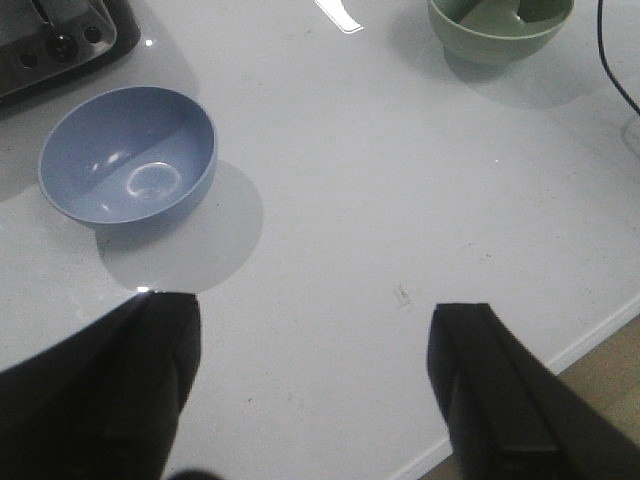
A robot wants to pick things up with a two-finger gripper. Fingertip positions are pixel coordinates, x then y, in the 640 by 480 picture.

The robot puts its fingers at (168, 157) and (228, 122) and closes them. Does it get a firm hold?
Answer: Yes

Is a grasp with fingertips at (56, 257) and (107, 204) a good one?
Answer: Yes

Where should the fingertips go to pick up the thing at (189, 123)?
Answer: [[169, 165], [246, 153]]

